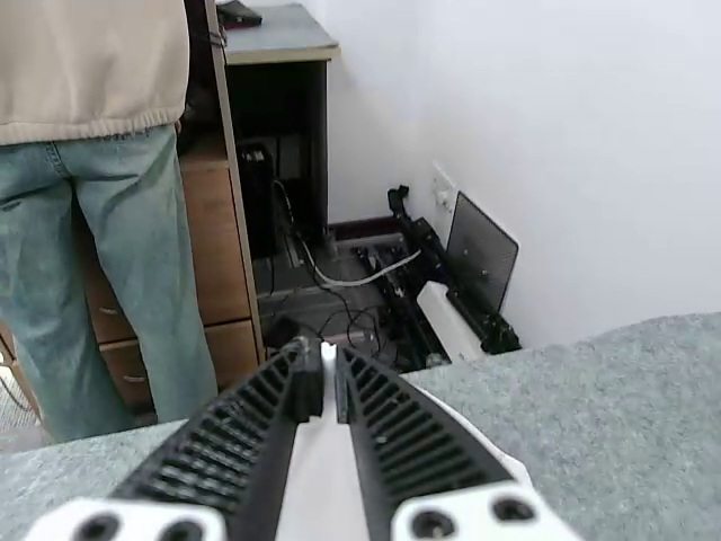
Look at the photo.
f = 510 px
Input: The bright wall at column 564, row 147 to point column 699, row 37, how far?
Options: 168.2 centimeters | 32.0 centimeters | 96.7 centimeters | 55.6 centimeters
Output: 32.0 centimeters
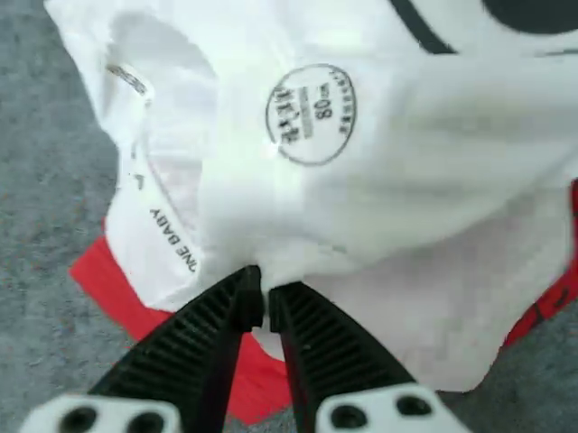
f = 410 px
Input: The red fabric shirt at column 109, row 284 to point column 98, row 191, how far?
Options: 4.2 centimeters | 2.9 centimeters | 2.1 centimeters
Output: 4.2 centimeters
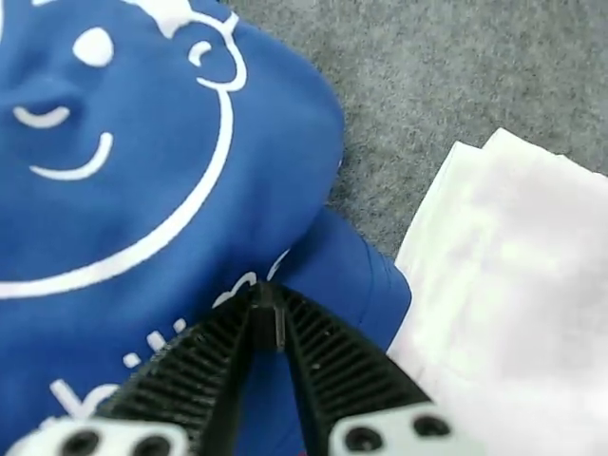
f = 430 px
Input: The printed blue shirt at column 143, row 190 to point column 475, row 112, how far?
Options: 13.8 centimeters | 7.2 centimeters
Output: 13.8 centimeters
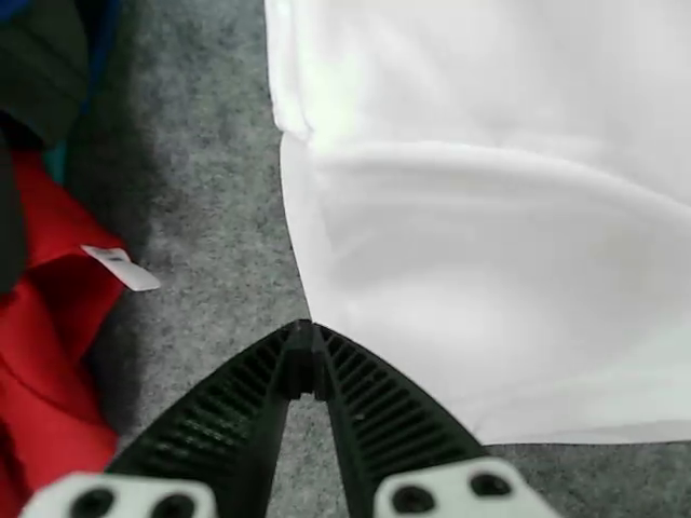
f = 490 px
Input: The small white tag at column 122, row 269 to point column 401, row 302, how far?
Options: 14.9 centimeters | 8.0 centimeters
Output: 8.0 centimeters
